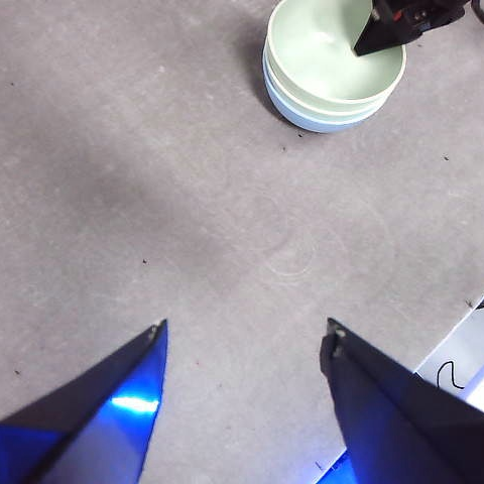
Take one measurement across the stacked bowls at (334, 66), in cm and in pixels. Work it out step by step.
True span ≈ 13.9 cm
Edge pixels: (262, 66), (405, 66)
Apparent span = 405 − 262 = 143 px
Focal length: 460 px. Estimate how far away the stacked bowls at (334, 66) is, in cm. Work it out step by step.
Distance = focal length × true span / apparent span = 460 × 13.9 / 143 = 44.7 cm
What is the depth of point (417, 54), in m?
0.56
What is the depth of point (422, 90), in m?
0.54
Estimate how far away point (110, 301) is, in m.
0.43
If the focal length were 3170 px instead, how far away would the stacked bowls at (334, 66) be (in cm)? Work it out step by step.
Distance = focal length × true span / apparent span = 3170 × 13.9 / 143 = 308.1 cm
